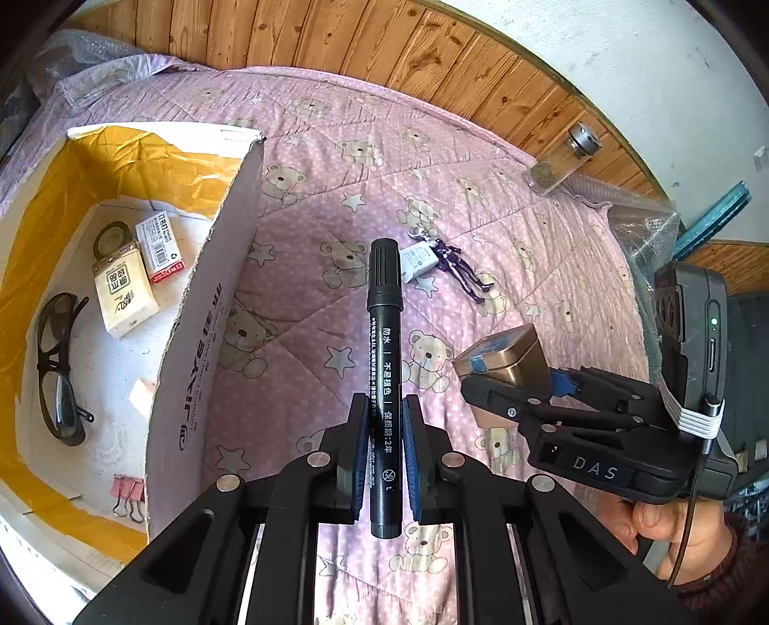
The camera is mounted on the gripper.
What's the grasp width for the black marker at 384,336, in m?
roughly 0.013 m
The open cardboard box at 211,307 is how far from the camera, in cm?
I'd estimate 16.1 cm.
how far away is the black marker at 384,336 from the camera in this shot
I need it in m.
0.123 m, roughly.
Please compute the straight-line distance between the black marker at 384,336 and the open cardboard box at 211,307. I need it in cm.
I'd say 11.5 cm.
